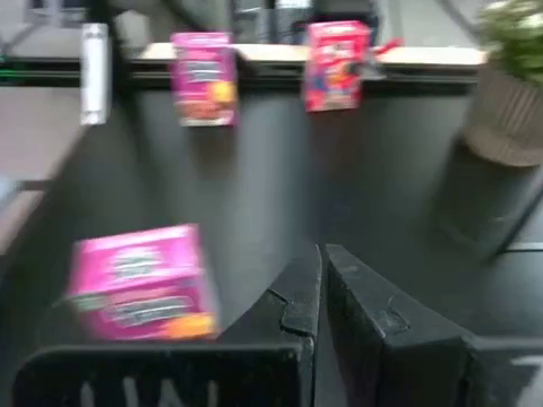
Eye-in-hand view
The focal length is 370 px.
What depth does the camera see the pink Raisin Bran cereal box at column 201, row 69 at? Estimated at 478 millimetres.
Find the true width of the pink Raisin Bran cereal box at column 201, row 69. Something like 79 millimetres.
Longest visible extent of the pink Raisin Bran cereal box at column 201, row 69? It's about 122 millimetres long.
